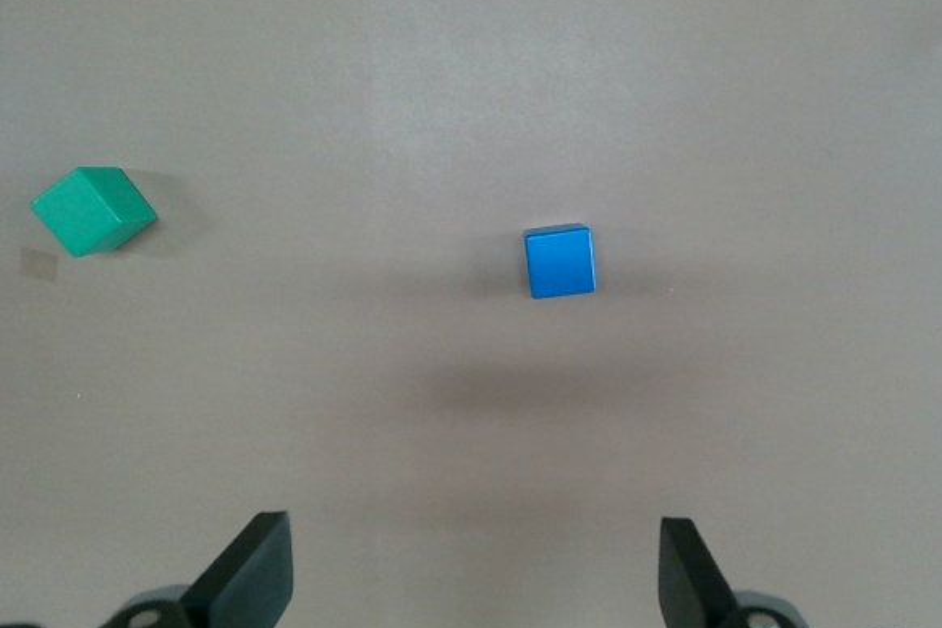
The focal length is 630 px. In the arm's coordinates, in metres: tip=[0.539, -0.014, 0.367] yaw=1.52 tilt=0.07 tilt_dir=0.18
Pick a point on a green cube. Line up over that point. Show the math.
Green cube: at (94, 209)
Where the gripper would land: (497, 292)
Gap right in the picture ≈ -0.295 m
Gap up in the picture ≈ 0.075 m
Picture right, in the arm's axes = (cos(yaw), sin(yaw)) = (cos(1.52), sin(1.52)) = (0.051, 0.999)
Picture up, in the arm's axes = (-sin(yaw), cos(yaw)) = (-0.999, 0.051)
Move = gap right × picture right + gap up × picture up = -0.295 × (0.051, 0.999) + 0.075 × (-0.999, 0.051) = (-0.090, -0.291) m
New position = tip + move = (0.539, -0.014) + (-0.090, -0.291) = (0.449, -0.305) m
Length of the move = √((-0.090)² + (-0.291)²) = 0.305 m
Lined up before moving (within 0.02 m)? 0.305 ≥ 0.02, so no
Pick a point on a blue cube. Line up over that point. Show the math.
Blue cube: at (559, 251)
Where the gripper would land: (497, 292)
Gap right in the picture ≈ 0.048 m
Gap up in the picture ≈ 0.039 m
Picture right, in the arm's axes = (cos(yaw), sin(yaw)) = (cos(1.52), sin(1.52)) = (0.051, 0.999)
Picture up, in the arm's axes = (-sin(yaw), cos(yaw)) = (-0.999, 0.051)
Move = gap right × picture right + gap up × picture up = 0.048 × (0.051, 0.999) + 0.039 × (-0.999, 0.051) = (-0.037, 0.050) m
New position = tip + move = (0.539, -0.014) + (-0.037, 0.050) = (0.502, 0.036) m
Length of the move = √((-0.037)² + 0.050²) = 0.062 m
Lined up before moving (within 0.02 m)? 0.062 ≥ 0.02, so no
